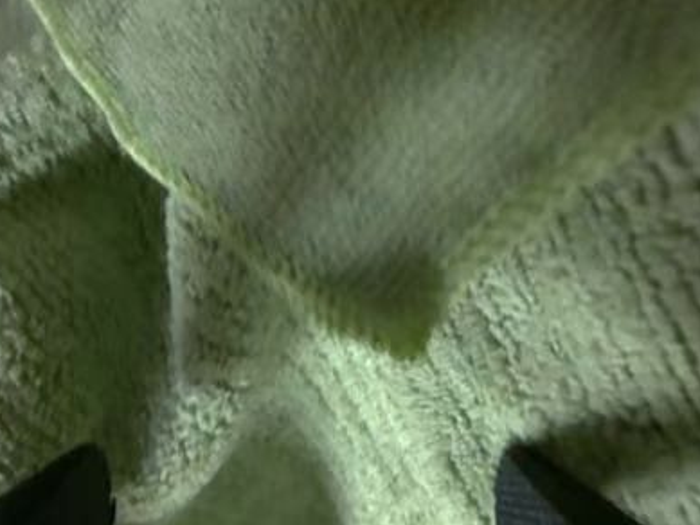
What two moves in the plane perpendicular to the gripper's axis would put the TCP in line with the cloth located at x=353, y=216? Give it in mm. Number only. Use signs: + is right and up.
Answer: (9, 42)
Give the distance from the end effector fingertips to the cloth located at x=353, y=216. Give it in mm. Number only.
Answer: 45
